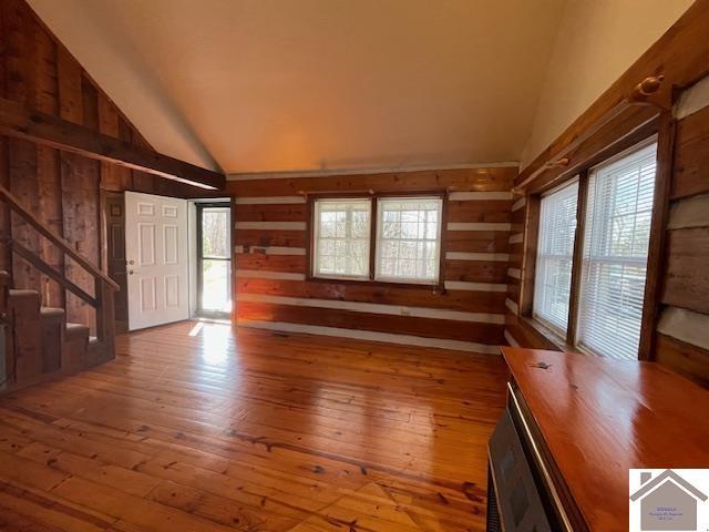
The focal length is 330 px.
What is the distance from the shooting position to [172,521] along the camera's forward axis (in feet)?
5.00

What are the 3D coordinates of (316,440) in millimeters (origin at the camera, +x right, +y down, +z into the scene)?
(-251, 1148, 2162)

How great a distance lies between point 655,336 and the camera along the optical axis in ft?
4.17

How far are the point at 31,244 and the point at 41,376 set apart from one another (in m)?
1.47

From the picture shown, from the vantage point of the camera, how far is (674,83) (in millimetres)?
1221

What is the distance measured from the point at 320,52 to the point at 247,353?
325 cm

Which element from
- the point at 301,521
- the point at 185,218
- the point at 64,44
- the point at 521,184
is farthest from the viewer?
the point at 185,218

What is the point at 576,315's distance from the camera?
2189mm

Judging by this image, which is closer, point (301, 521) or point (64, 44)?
point (301, 521)

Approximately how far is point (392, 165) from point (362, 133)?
1.96 feet

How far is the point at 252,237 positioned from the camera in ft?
16.2

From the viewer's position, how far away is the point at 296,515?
1.56 metres

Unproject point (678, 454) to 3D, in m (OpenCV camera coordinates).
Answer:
(0.58, 0.34, 0.59)

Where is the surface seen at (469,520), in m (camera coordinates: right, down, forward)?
(0.54, 1.20, 1.55)

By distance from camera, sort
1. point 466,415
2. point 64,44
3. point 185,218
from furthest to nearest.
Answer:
point 185,218
point 64,44
point 466,415

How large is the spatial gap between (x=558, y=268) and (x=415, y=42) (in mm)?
2246

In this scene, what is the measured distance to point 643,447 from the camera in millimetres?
625

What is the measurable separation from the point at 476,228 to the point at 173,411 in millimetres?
3568

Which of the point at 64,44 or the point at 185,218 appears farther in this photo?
the point at 185,218

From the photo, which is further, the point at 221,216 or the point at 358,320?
the point at 221,216

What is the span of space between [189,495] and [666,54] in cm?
290

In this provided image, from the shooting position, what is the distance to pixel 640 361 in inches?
46.4

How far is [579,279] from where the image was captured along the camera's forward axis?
2168mm
